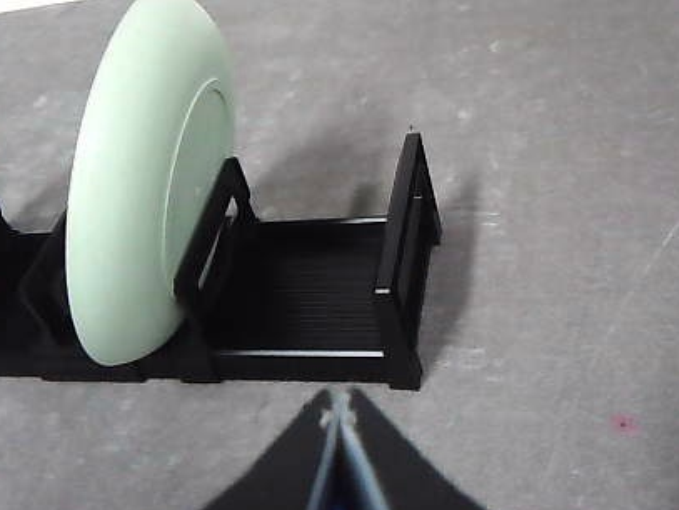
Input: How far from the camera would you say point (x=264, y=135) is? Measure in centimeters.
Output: 59.4 cm
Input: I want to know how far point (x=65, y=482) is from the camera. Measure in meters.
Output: 0.410 m
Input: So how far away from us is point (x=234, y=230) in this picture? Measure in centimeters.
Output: 47.2 cm
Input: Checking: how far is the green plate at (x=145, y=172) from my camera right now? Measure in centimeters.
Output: 32.3 cm
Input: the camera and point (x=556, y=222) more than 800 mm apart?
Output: no
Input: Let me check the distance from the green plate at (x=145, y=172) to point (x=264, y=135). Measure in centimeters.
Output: 27.9 cm
